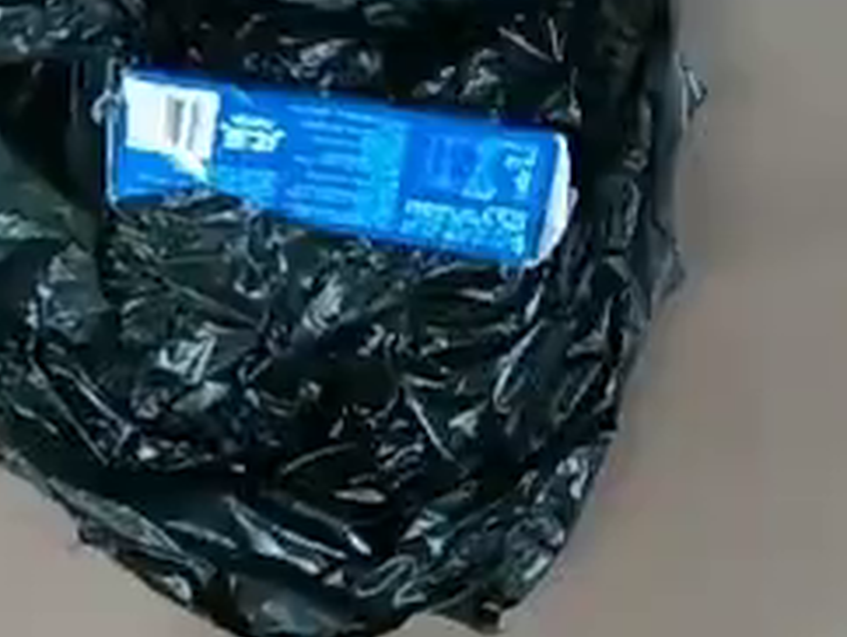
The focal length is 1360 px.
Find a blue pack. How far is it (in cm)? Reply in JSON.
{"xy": [341, 162], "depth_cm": 53.6}
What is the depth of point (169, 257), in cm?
60.4
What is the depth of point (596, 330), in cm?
59.1
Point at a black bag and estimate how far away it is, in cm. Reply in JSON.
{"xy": [271, 435], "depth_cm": 63.1}
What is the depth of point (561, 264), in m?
0.60
